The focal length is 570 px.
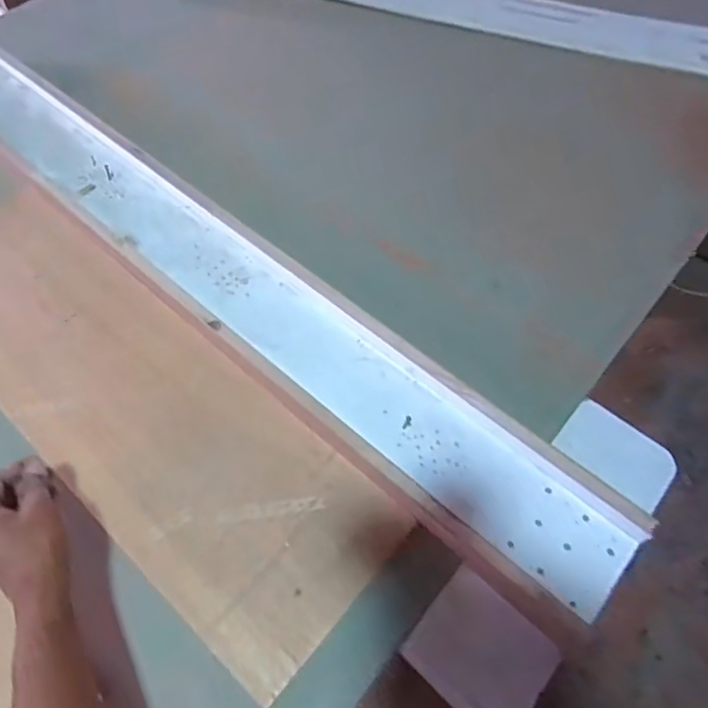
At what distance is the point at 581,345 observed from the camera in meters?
0.770

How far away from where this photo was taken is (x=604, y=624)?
1.419 meters

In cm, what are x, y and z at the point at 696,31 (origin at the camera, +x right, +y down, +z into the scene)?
(65.7, -62.8, 116.1)

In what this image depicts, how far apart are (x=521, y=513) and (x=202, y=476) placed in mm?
338

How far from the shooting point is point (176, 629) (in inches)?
21.32

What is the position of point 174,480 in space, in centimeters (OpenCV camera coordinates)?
(-19.8, 13.8, 60.9)

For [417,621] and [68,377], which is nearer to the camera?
[417,621]

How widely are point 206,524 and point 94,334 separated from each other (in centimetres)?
28.5

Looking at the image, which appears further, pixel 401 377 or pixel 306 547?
pixel 401 377

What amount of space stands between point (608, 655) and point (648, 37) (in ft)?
4.397

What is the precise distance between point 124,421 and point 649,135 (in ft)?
2.818

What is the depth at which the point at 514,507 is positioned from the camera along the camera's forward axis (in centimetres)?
62.0

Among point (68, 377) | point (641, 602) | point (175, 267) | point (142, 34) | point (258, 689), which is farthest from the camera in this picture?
point (641, 602)

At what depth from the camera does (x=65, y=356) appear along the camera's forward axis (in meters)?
0.667

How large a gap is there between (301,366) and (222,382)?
97 millimetres

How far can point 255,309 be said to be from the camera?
71.5 centimetres

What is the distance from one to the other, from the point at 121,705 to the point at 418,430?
15.42 inches

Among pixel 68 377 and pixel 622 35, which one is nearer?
pixel 68 377

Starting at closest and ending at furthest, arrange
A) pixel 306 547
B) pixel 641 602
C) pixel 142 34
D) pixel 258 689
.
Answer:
pixel 258 689 < pixel 306 547 < pixel 142 34 < pixel 641 602

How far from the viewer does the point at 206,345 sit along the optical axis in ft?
2.255

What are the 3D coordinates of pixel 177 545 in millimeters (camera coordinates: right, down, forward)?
(-182, 196, 573)

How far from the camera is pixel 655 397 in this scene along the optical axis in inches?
66.85

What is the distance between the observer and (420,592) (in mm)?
588
